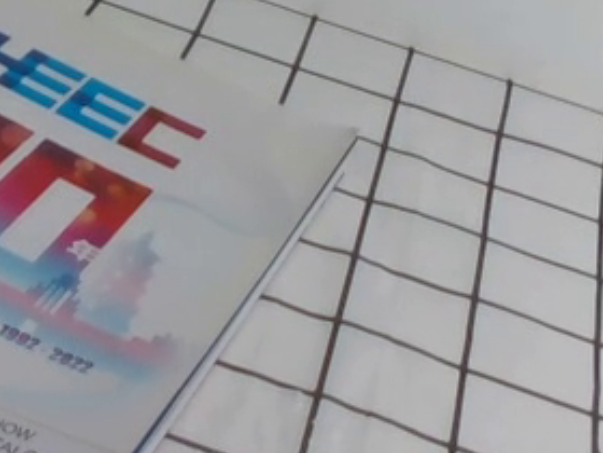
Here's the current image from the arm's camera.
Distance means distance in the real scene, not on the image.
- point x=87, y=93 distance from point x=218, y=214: 3.3 inches
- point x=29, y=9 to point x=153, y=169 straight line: 4.5 inches
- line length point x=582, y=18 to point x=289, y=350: 9.9 inches
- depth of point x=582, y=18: 24.9 inches
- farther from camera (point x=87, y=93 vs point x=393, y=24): point x=393, y=24
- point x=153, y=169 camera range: 20.0 inches
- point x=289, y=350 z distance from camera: 18.6 inches
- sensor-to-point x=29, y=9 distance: 22.4 inches
